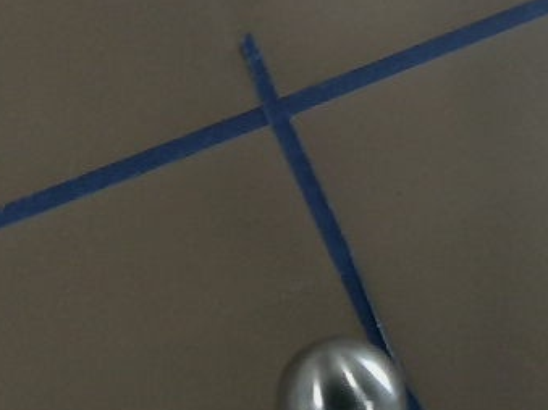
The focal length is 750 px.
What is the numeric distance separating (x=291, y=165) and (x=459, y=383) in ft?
0.387

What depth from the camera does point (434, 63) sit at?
0.335 m

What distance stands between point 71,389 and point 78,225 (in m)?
0.068

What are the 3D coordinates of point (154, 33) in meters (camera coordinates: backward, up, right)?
(-0.331, 0.076, -0.053)

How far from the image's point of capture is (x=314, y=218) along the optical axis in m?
0.327

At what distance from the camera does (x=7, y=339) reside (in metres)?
0.319

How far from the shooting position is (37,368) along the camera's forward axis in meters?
0.319

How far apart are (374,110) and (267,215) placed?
0.218 feet

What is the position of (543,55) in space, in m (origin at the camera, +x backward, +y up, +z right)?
(-0.338, 0.068, 0.123)

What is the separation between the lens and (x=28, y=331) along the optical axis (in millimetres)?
320

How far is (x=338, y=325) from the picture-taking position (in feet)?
1.062

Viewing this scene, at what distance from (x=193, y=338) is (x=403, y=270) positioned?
9.4 cm

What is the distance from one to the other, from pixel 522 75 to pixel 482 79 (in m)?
0.019

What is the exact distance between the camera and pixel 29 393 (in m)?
0.318

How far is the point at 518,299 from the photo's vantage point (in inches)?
12.92

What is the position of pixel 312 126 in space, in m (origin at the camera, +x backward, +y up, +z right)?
(-0.330, 0.035, 0.017)

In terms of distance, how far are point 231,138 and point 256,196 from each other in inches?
1.09

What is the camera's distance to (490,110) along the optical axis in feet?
1.097
